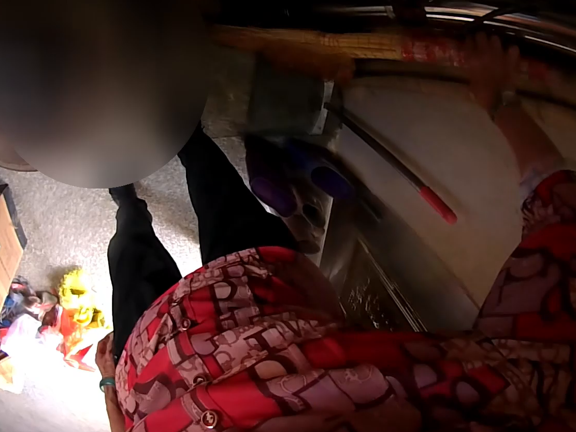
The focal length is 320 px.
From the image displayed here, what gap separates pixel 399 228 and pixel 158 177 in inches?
31.60

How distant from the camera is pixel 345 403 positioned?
151 millimetres

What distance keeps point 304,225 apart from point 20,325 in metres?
1.277

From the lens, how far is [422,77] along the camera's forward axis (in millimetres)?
671

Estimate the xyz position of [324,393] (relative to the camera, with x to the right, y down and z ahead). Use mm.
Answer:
(21, 97, 156)

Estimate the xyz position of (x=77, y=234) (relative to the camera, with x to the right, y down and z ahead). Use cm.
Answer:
(-78.5, 5.6, 100.5)

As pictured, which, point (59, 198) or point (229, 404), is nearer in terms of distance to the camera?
point (229, 404)

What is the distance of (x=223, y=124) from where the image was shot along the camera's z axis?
3.273 ft

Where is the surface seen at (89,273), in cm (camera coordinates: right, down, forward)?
(-81.3, 22.2, 110.9)

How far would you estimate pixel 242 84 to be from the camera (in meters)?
0.935

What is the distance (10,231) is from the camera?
0.781 meters

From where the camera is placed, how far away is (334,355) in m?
0.187

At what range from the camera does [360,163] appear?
1.080m

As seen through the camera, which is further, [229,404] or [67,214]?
[67,214]

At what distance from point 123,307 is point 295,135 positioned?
2.667ft

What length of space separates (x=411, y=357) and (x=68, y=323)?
4.680 feet

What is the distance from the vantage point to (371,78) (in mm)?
849

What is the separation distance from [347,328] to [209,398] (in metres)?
0.122

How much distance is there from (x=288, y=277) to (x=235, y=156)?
0.779m

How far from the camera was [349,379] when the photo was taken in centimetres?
15.3
